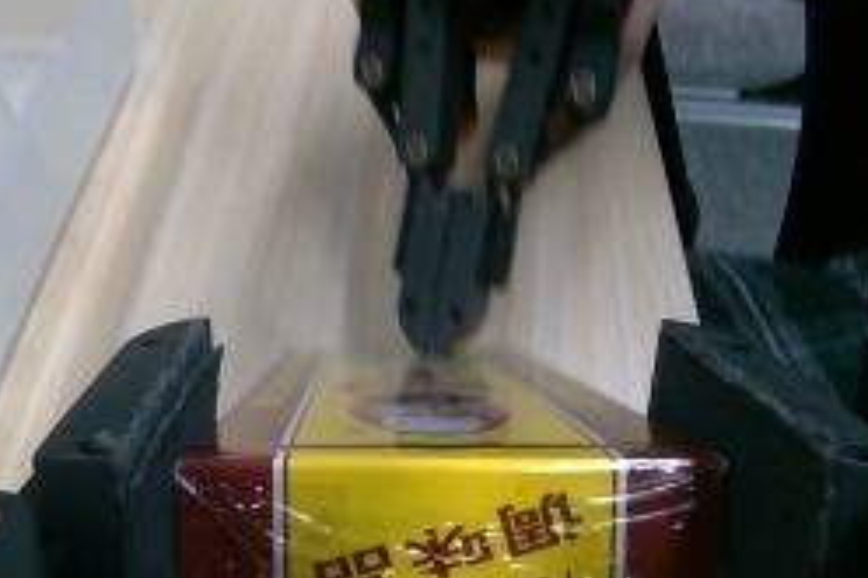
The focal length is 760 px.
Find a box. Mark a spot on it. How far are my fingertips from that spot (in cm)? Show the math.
Where the fingertips would meet: pixel (432, 376), depth ≈ 11.4 cm
Box: pixel (442, 509), depth ≈ 7.0 cm
Ahead = object depth − fingertip depth = 7.0 − 11.4 = -4.4 cm
Right of the fingertips ≈ -0.3 cm
Down from the fingertips ≈ 0.9 cm
Straight-line distance = √(ahead² + right² + down²) = √((-4.4)² + (-0.3)² + 0.9²) = 4.5 cm
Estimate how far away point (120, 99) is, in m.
0.283
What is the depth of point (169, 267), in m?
0.238
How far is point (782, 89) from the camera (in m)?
1.290
